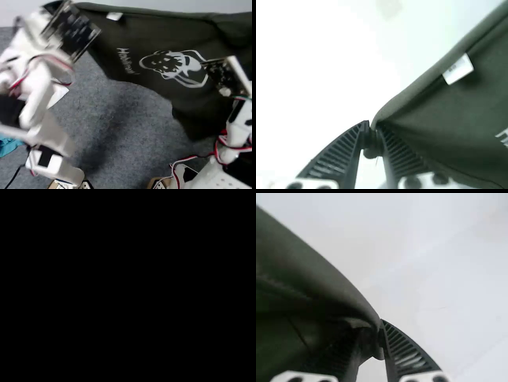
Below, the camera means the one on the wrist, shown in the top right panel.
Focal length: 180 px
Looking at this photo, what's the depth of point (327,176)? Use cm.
8.2 centimeters
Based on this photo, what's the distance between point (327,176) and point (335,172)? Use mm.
4 millimeters
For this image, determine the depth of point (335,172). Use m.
0.086 meters
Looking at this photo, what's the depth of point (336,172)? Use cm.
8.6 centimeters
